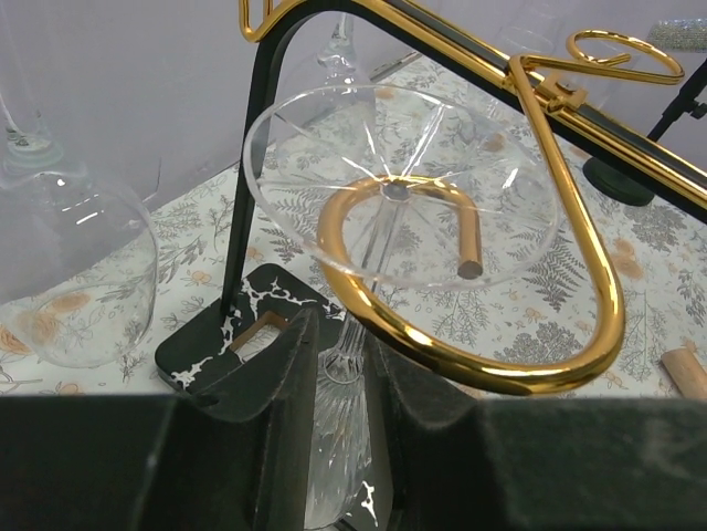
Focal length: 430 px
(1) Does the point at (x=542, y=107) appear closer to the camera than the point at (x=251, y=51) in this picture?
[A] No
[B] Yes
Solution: B
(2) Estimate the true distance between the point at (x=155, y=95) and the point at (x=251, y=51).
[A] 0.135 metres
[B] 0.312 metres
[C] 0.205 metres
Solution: A
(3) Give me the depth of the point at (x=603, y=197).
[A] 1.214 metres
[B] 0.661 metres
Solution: B
